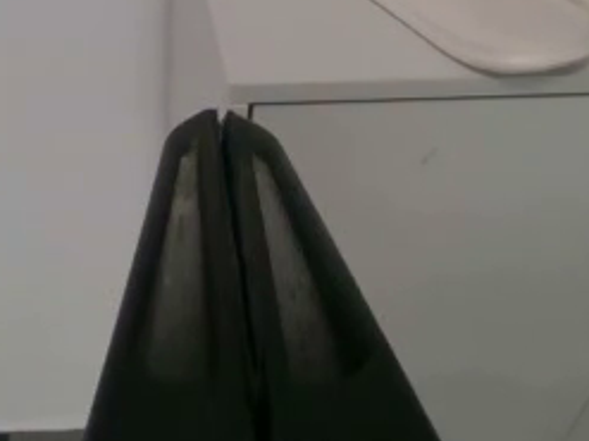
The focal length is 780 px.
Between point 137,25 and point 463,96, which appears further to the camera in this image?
point 137,25

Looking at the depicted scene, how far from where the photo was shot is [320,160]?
398 mm

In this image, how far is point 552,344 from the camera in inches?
22.37

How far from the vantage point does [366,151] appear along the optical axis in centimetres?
40.3

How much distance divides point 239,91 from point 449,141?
0.118 m

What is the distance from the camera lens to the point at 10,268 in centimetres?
82.6

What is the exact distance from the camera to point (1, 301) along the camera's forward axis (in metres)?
0.857

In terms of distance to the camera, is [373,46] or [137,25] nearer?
[373,46]

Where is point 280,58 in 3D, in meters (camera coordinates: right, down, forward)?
(-0.008, -0.078, 0.376)

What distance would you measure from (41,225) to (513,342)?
1.582 feet

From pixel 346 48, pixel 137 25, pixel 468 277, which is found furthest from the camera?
pixel 137 25

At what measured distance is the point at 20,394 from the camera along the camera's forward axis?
0.982 metres

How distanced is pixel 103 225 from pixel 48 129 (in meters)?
0.135

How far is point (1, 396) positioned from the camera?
97.7 cm

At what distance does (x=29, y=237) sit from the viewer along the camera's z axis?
0.803 m

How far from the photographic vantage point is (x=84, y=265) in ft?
2.773

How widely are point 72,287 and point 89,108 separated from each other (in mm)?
244

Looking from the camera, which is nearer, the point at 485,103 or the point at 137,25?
the point at 485,103

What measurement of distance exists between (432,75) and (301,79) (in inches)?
2.55

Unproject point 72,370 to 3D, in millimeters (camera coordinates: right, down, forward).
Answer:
(-284, 192, 969)

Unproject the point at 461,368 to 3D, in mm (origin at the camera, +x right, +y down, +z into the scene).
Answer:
(109, 100, 564)

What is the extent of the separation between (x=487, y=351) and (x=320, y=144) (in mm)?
237

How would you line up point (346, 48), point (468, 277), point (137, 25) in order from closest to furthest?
point (346, 48), point (468, 277), point (137, 25)
